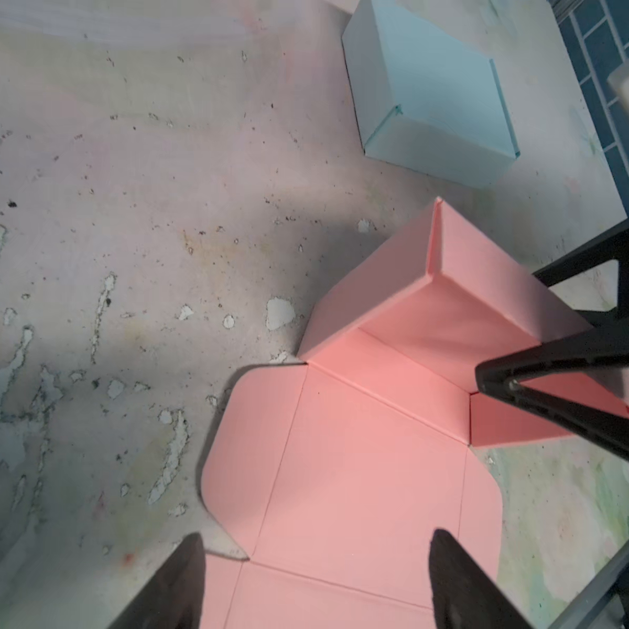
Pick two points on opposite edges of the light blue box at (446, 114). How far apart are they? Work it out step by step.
True size: about 17.4 cm
Edge pixels: (345, 61), (519, 153)
Size in the image = sqrt((519 - 345)^2 + (153 - 61)^2) = 197 px
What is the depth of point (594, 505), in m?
0.332
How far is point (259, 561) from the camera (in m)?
0.178
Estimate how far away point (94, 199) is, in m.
0.180
